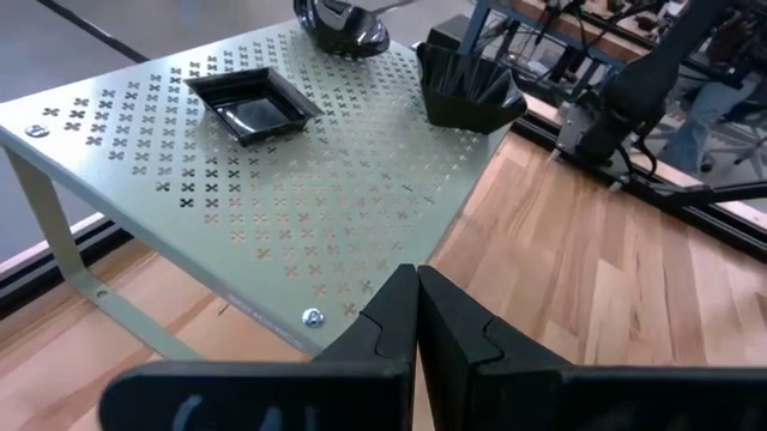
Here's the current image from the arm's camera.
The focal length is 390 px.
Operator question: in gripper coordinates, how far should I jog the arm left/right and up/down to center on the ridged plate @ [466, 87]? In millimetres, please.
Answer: It's 54 millimetres to the right and 48 millimetres up.
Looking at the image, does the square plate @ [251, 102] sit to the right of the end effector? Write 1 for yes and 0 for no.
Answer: 0
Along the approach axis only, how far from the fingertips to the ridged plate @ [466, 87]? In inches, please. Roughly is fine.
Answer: Roughly 9 inches.
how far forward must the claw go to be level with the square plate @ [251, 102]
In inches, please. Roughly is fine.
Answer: That'd be 6 inches.
